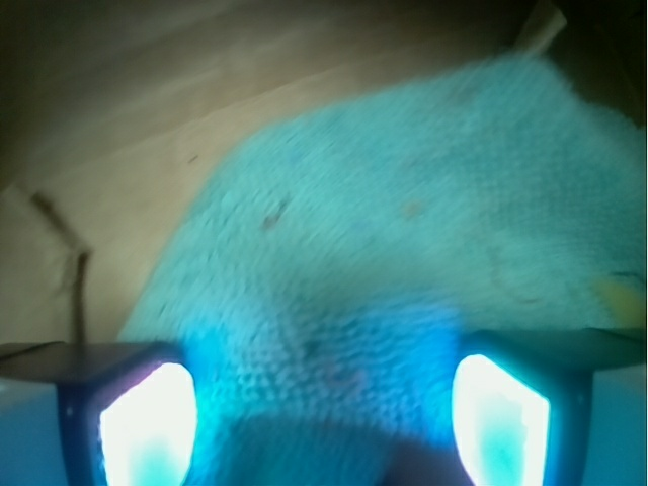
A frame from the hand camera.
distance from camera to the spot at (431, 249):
3.0 inches.
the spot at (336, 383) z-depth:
2.9 inches.
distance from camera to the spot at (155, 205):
3.1 inches.
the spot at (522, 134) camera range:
3.0 inches.
